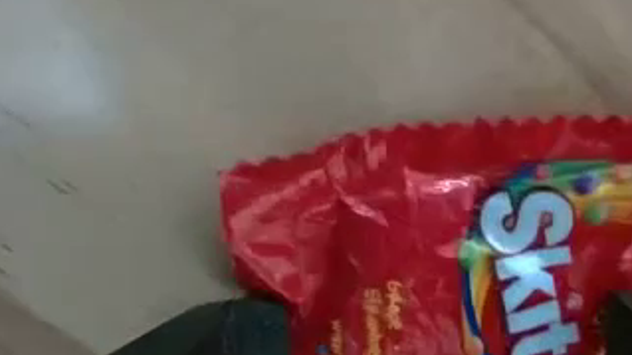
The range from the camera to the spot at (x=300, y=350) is 3.9 inches.
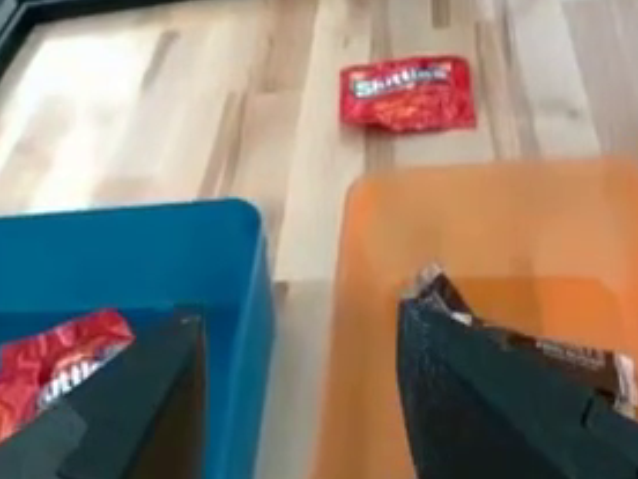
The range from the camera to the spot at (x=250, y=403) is 12.6 inches.
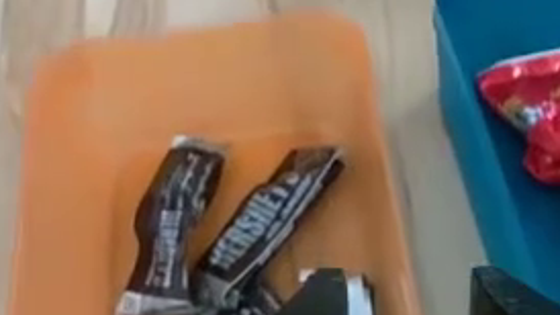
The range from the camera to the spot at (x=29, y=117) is 9.9 inches.
